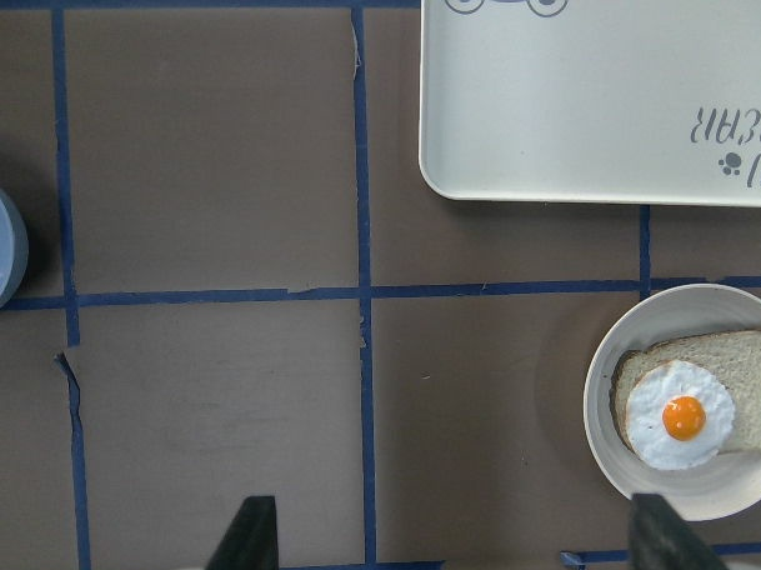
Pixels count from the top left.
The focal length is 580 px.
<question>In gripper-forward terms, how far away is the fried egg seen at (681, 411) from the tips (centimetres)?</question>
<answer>30.6</answer>
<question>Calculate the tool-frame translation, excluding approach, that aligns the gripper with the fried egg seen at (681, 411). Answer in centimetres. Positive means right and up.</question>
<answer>21.1, -6.6</answer>
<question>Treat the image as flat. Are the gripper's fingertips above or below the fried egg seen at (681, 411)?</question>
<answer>below</answer>
